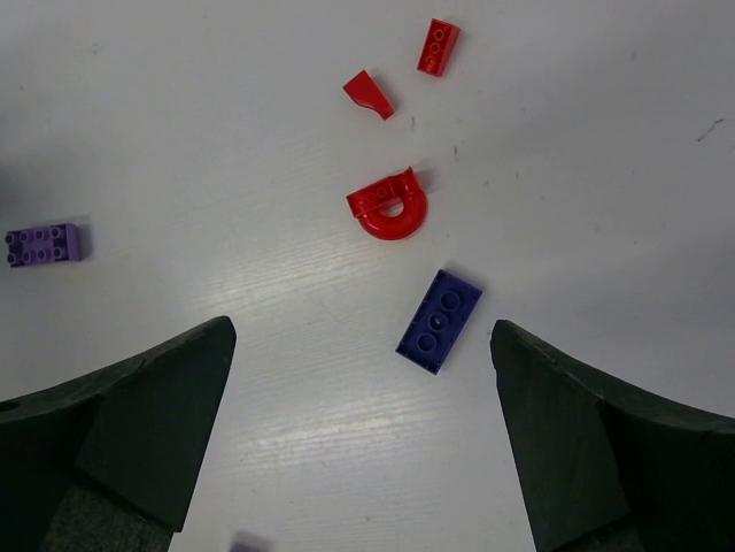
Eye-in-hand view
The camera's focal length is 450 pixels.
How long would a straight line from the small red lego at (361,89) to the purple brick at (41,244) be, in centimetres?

approximately 29.0 cm

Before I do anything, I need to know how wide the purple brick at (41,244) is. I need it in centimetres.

approximately 3.1 cm

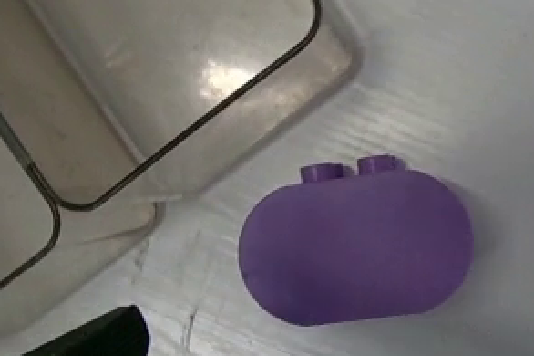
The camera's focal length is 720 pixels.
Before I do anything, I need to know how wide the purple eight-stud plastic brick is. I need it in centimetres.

approximately 4.0 cm

